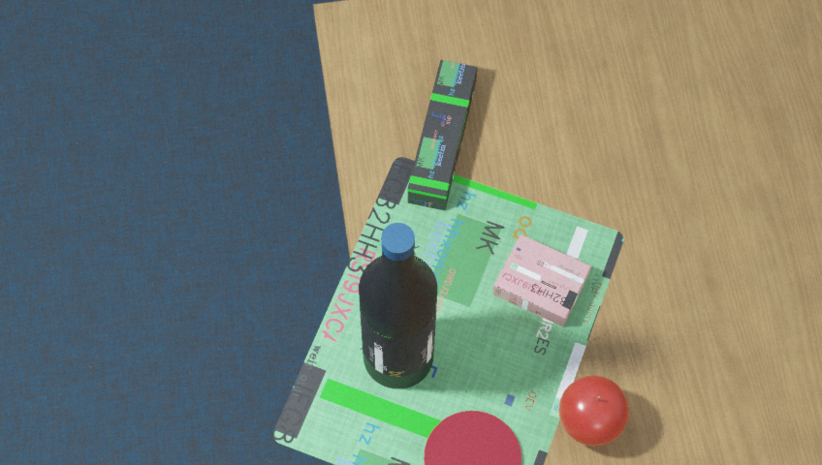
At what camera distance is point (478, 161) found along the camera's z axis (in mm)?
1670

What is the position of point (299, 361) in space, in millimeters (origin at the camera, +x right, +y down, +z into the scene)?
(-172, 199, 2248)

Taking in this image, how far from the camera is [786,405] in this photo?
154.8 cm

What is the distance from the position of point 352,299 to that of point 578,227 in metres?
0.267

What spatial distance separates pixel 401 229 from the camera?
130.0cm

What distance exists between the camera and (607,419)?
58.10 inches

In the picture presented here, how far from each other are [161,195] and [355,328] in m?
0.874

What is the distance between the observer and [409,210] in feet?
5.388

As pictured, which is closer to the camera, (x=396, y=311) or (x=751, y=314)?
(x=396, y=311)

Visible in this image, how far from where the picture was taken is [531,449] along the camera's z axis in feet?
5.005

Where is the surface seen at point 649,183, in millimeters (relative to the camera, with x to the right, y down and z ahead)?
(272, -56, 1659)

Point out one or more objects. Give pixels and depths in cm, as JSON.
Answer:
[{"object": "bottle", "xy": [397, 312], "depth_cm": 137.3}]

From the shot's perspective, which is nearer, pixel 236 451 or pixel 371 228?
pixel 371 228

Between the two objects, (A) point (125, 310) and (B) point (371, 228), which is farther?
(A) point (125, 310)

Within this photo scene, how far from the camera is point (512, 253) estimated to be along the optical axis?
5.224 feet

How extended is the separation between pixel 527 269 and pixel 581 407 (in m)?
0.178

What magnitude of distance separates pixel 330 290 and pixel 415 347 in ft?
2.820

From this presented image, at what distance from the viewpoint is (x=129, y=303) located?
228.7 cm
